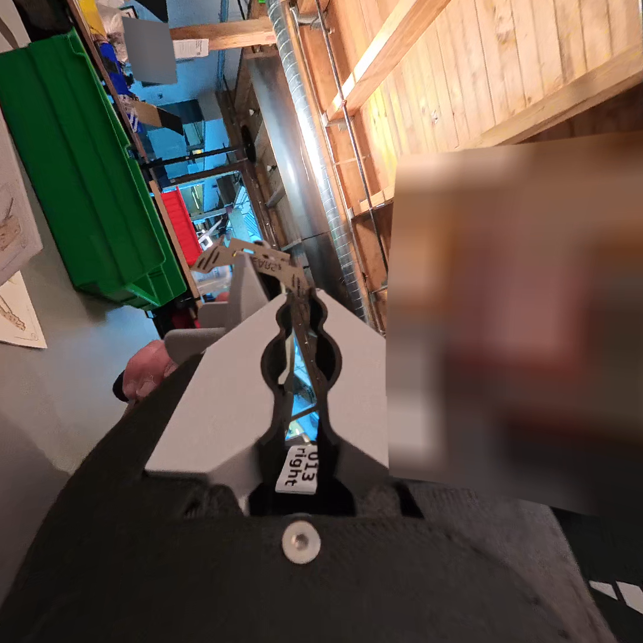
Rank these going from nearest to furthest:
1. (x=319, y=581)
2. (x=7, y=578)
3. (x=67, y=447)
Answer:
(x=319, y=581), (x=7, y=578), (x=67, y=447)

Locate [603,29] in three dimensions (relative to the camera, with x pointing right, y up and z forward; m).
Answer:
(1.633, 1.702, 1.973)

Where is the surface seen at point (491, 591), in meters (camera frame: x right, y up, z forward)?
(0.024, -0.038, 0.045)

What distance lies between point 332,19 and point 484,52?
2411mm

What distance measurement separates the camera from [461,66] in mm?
2797

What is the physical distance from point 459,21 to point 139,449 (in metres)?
3.786

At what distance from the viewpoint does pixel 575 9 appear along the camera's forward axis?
6.705ft

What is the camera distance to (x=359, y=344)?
9.9 cm

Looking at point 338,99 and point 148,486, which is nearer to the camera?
point 148,486

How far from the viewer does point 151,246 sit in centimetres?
34.5

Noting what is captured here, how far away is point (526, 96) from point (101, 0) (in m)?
3.146

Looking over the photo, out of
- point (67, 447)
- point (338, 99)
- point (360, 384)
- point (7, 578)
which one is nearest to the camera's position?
point (360, 384)

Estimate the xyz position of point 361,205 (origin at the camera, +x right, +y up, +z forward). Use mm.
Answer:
(493, 1490, 4146)

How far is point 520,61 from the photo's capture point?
2403 mm

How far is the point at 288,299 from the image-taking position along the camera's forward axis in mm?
124

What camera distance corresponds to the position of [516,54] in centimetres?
240.7

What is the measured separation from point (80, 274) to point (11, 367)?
0.177m

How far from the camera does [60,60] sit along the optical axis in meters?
0.331

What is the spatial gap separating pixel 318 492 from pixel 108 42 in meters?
3.612

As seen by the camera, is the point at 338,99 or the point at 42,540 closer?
the point at 42,540

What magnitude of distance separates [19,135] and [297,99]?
4288 mm

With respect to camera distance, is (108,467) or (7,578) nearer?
(108,467)

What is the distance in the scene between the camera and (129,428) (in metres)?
0.069
